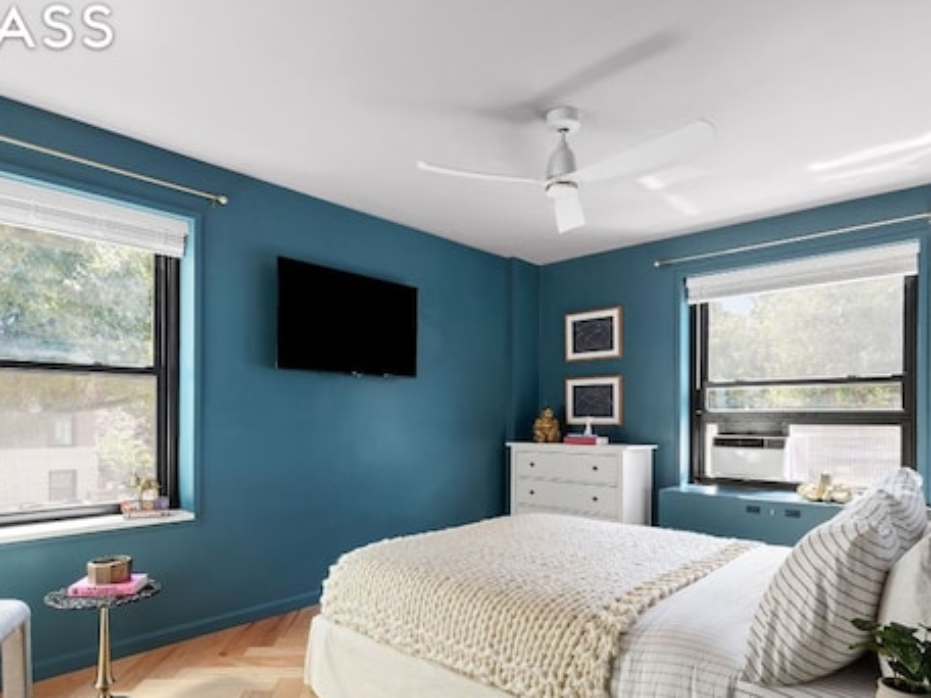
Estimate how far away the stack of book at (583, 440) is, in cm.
444.5
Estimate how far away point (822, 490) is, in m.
3.54
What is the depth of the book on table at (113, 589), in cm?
227.1
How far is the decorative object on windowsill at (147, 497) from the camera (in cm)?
306.4
